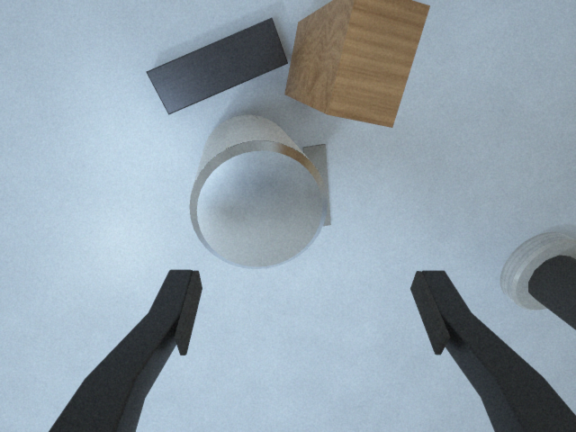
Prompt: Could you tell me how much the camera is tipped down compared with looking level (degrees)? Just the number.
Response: 65

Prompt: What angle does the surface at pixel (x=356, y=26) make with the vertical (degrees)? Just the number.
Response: 90

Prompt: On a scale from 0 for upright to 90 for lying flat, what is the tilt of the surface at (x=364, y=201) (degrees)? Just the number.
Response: 90

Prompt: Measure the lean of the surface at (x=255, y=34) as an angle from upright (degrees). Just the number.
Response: 90

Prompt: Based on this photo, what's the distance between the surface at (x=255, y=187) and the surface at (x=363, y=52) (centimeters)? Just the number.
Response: 7.8

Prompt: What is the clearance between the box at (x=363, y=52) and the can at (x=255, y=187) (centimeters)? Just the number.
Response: 2.2

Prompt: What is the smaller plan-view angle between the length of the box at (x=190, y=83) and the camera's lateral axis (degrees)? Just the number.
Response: 21

